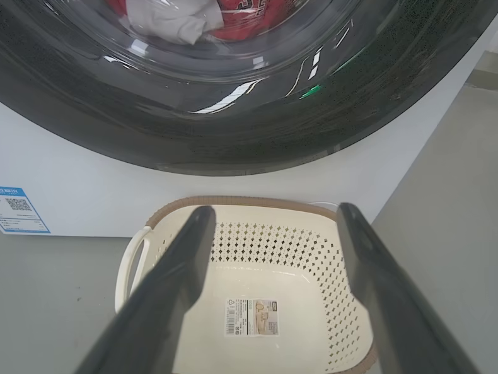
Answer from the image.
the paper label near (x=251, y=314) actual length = 83 millimeters
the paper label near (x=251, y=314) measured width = 55 millimeters
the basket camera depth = 466 millimeters
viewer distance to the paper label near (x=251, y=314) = 482 millimeters
